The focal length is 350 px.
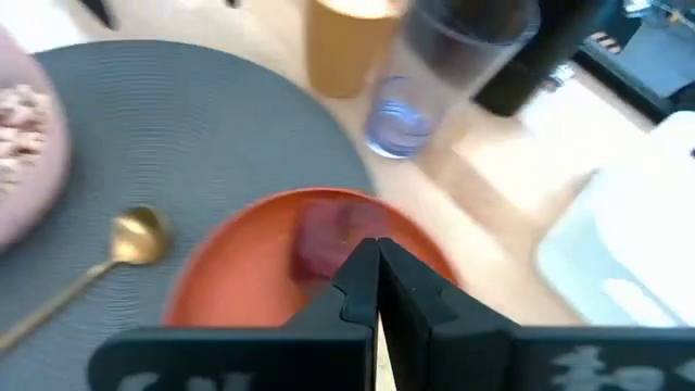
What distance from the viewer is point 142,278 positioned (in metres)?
0.238

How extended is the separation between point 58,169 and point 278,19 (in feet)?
0.817

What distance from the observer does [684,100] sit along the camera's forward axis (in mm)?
409

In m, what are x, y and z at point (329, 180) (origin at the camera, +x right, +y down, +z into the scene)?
(-0.014, -0.010, 0.292)

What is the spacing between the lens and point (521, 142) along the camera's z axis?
13.73 inches

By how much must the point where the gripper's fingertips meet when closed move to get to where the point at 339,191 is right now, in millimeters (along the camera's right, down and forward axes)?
(-15, -19, 145)

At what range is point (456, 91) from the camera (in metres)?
0.242

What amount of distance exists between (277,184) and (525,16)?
0.701 ft

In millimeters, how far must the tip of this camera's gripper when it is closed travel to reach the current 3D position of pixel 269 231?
161

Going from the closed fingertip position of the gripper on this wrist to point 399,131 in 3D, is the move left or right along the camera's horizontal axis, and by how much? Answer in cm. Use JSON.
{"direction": "right", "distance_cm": 3.4}

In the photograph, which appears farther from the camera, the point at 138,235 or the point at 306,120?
the point at 306,120

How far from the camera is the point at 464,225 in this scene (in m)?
0.299

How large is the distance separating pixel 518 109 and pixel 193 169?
31.8 centimetres

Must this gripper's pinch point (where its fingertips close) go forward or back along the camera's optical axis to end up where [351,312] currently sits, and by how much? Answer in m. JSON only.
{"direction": "back", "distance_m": 0.048}

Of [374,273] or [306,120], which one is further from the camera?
[306,120]

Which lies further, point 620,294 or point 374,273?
point 620,294

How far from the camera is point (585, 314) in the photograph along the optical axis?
0.927 ft

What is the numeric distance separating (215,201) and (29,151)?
0.115 meters

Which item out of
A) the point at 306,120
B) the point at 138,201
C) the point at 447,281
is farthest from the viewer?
the point at 306,120

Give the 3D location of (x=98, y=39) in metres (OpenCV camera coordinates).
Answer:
(-0.227, -0.140, 0.319)

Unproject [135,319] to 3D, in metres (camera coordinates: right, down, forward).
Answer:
(-0.137, 0.083, 0.227)

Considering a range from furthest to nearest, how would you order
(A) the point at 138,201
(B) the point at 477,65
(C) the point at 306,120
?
(C) the point at 306,120 → (A) the point at 138,201 → (B) the point at 477,65

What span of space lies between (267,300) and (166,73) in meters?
0.223

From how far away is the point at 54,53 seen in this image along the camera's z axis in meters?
0.303

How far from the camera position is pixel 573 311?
0.926 ft

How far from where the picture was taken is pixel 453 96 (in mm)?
246

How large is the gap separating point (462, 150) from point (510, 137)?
0.059m
